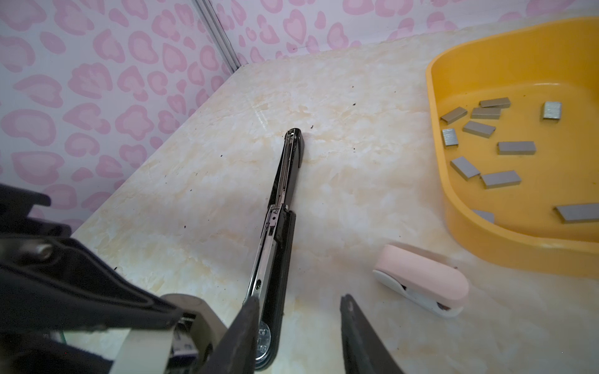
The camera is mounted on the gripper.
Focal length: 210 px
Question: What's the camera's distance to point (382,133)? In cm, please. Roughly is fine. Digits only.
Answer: 30

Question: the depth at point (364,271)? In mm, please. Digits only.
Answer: 205

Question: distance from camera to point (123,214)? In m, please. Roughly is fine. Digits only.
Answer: 0.42

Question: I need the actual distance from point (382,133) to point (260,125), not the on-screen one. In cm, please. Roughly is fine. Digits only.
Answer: 25

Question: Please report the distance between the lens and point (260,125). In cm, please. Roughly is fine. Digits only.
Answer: 44

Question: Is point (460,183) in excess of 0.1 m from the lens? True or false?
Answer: True.

